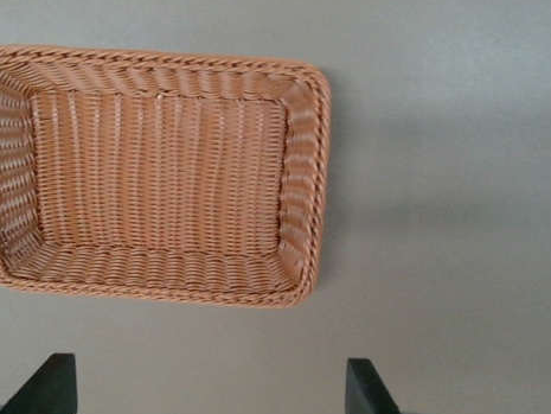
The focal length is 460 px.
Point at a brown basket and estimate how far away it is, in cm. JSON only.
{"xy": [151, 174], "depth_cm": 50.7}
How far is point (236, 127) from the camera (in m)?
0.492
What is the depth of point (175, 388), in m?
0.570
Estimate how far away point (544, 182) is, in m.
0.503
